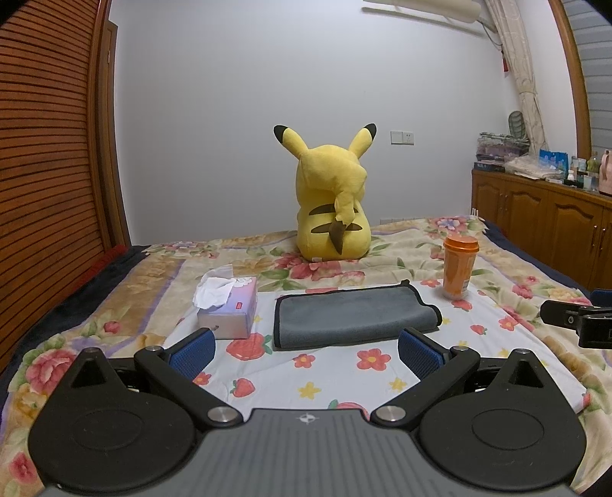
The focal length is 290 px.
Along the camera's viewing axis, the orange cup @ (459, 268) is 53.6 centimetres out.
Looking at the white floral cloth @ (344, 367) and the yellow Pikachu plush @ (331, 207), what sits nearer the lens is the white floral cloth.
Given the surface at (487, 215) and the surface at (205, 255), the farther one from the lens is the surface at (487, 215).
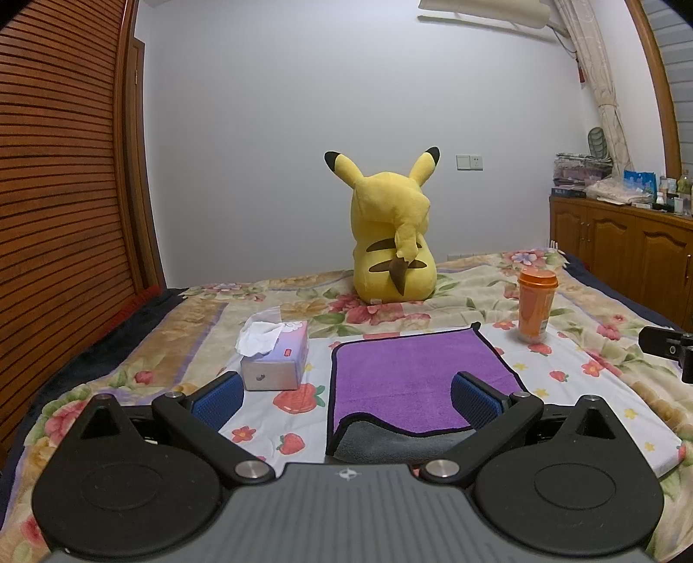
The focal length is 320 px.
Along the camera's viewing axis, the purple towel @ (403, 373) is 50.0 centimetres out.
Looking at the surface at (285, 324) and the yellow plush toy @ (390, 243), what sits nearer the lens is the surface at (285, 324).
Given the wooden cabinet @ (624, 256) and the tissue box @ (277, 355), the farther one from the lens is the wooden cabinet.
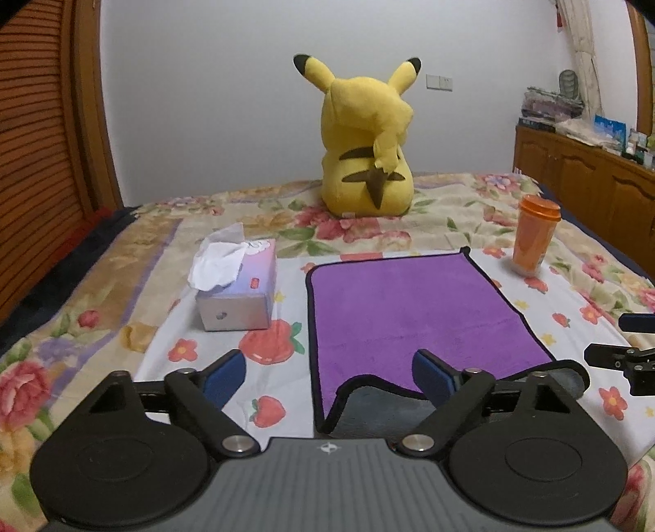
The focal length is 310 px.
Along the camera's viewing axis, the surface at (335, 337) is 35.4 centimetres out.
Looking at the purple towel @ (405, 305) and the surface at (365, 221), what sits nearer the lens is the purple towel @ (405, 305).
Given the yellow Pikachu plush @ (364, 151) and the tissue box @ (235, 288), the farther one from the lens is the yellow Pikachu plush.
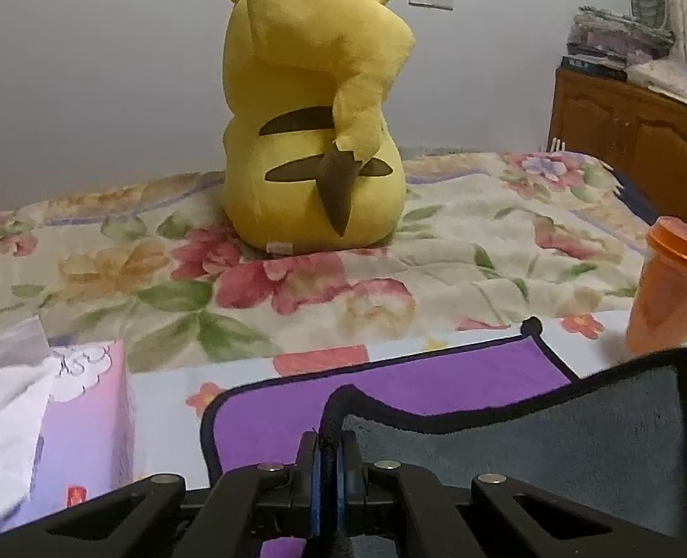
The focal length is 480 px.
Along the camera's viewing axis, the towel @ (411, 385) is 34.4 centimetres out.
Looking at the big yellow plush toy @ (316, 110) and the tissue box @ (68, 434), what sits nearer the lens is the tissue box.
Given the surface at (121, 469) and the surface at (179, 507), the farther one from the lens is the surface at (121, 469).
